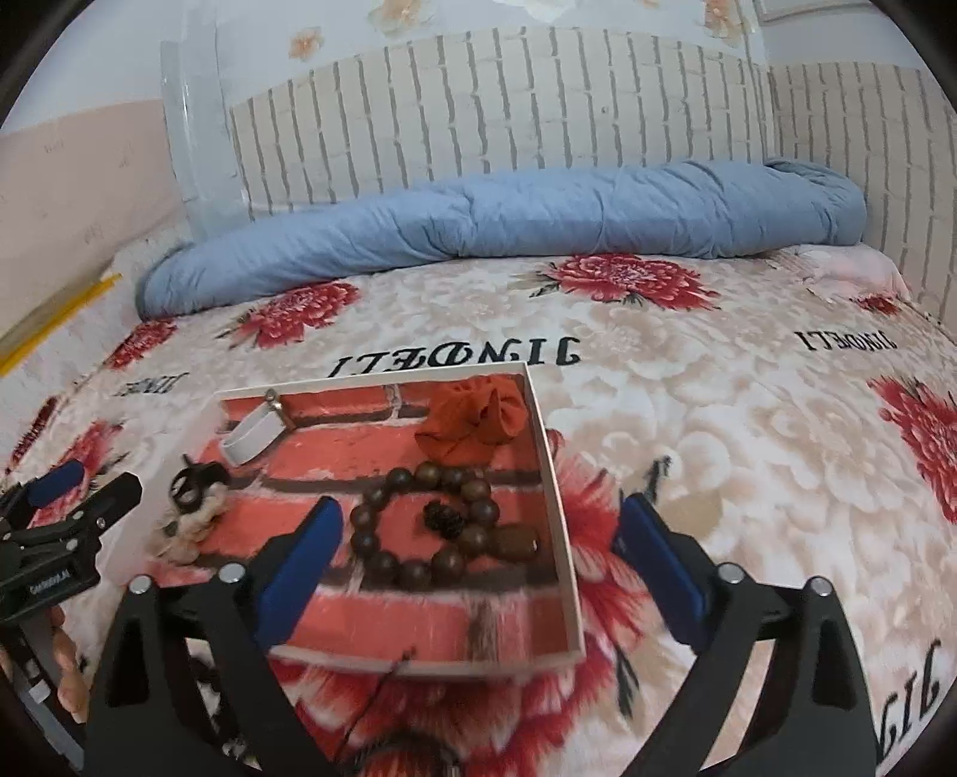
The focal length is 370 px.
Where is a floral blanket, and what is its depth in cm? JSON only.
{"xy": [789, 424], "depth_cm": 23.5}
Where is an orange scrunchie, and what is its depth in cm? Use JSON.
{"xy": [477, 413], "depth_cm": 22.4}
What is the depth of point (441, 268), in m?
0.655
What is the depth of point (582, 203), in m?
0.613
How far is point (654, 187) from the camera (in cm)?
60.8
